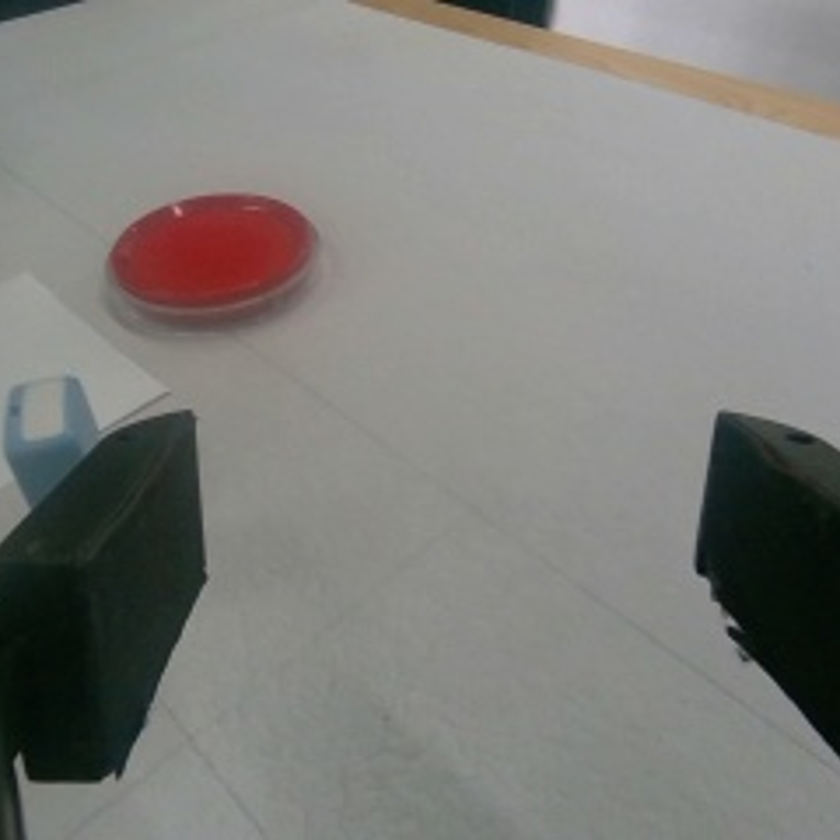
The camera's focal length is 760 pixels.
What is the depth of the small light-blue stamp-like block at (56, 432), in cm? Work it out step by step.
Actual span: about 1.8 cm
Opposite edges: (5, 453), (93, 418)
Span in the image = sqrt((93 - 5)^2 + (453 - 418)^2) = 95 px
Depth = focal length * actual span / span in the image = 760 * 1.8 / 95 = 14.4 cm
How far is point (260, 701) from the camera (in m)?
0.17
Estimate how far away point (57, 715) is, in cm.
7.0
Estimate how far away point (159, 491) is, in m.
0.08
